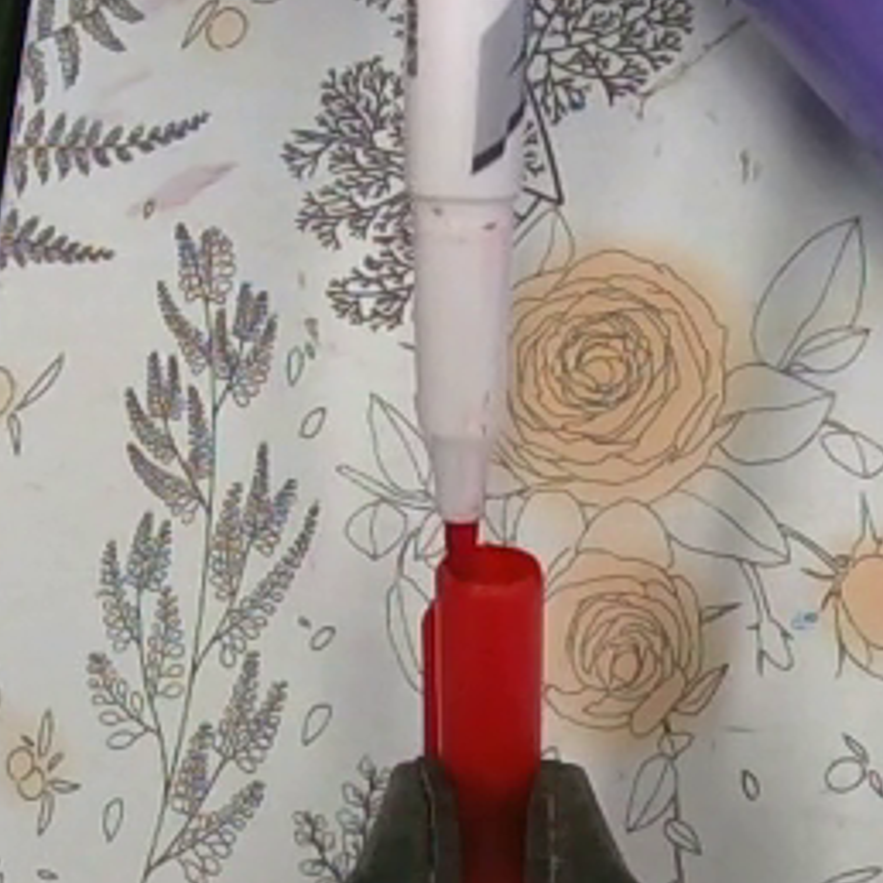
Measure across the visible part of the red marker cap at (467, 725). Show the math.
True span ~ 1.2 cm
Opposite edges: (426, 725), (539, 725)
Apparent span = 539 - 426 = 113 px
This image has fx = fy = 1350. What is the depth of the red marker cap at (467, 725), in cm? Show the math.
Depth = focal length * true span / apparent span = 1350 * 1.2 / 113 = 14.3 cm
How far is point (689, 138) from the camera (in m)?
0.208
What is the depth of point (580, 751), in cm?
20.0
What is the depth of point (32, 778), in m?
0.217
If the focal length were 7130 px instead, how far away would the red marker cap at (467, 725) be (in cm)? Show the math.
Depth = focal length * true span / apparent span = 7130 * 1.2 / 113 = 75.7 cm
